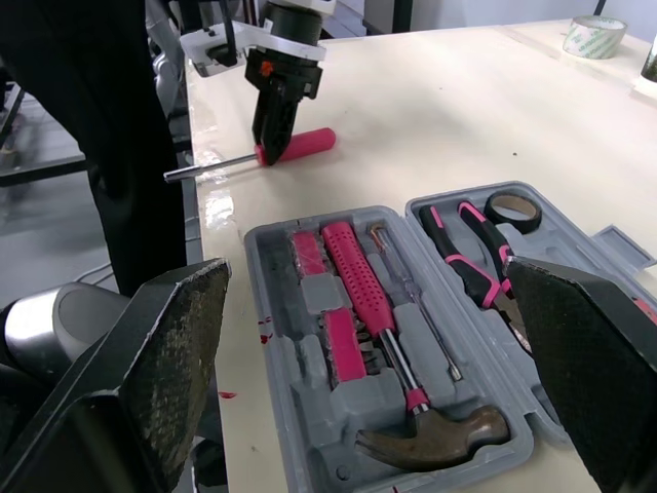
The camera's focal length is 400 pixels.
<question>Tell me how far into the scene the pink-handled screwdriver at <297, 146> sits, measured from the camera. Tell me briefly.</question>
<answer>39.6 centimetres, roughly.</answer>
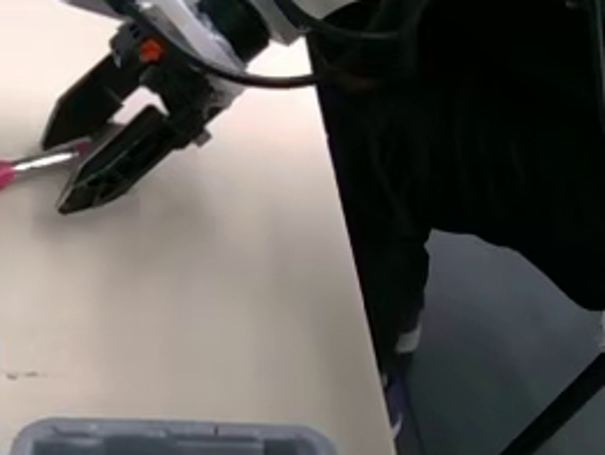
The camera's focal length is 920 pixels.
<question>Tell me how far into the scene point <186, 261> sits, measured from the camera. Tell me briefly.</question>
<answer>44.5 centimetres, roughly.</answer>
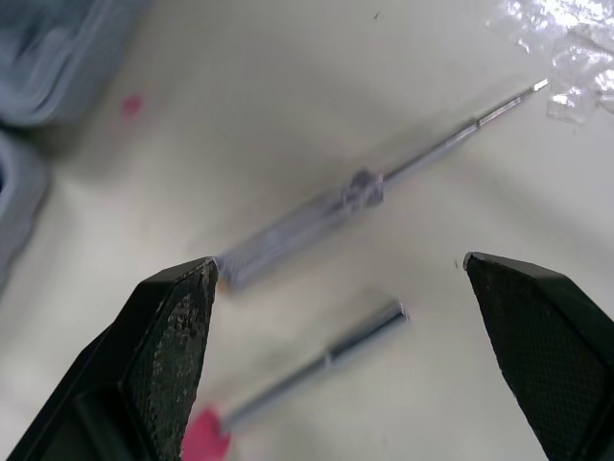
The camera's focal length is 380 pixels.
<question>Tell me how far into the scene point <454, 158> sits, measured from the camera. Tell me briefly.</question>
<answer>13.1 centimetres, roughly.</answer>
